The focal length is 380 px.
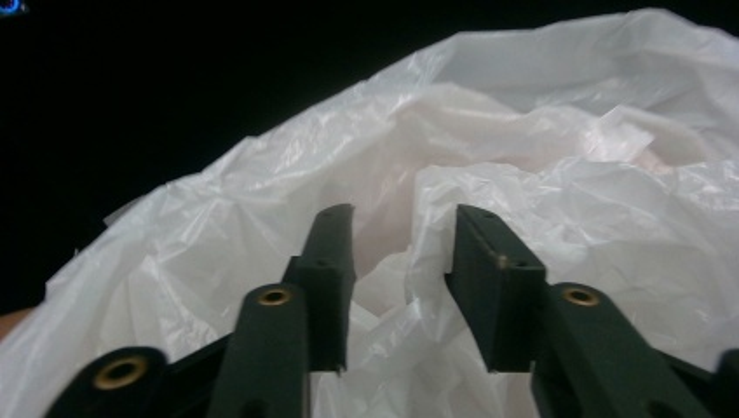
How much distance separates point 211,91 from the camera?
1.041 meters

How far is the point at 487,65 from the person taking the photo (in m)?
0.190

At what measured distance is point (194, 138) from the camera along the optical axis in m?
1.139

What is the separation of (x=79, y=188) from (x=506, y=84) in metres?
1.317

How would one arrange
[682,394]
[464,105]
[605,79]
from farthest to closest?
1. [605,79]
2. [464,105]
3. [682,394]

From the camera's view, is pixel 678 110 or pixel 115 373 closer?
pixel 115 373

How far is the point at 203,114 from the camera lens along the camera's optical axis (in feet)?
3.565

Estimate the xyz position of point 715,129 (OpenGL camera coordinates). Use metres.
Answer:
(0.172, 0.039, -0.187)

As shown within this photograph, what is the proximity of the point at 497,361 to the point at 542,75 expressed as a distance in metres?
0.170

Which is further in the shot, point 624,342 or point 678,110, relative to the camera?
point 678,110

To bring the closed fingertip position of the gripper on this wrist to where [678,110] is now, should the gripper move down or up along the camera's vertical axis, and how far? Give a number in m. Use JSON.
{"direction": "up", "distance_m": 0.058}

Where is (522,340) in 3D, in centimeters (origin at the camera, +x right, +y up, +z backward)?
(3.1, -2.6, -7.6)

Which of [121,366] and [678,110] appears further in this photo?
[678,110]

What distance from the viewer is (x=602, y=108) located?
0.201m

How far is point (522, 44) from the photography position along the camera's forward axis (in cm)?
18.5

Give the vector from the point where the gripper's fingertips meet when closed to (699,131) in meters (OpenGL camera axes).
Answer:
(0.158, 0.046, -0.077)

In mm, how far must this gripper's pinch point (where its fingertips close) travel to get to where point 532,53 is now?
135

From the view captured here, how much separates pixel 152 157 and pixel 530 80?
1.238 metres

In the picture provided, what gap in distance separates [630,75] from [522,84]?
0.058m

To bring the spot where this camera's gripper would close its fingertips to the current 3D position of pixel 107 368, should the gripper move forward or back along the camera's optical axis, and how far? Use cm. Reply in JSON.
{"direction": "back", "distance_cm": 5.5}

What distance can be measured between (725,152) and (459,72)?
0.135 metres

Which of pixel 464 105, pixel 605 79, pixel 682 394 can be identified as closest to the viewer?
pixel 682 394

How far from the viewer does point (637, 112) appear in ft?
0.634

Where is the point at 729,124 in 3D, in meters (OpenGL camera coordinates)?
(0.175, 0.041, -0.183)

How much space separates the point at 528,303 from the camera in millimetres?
73

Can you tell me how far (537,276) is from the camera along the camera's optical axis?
72 mm
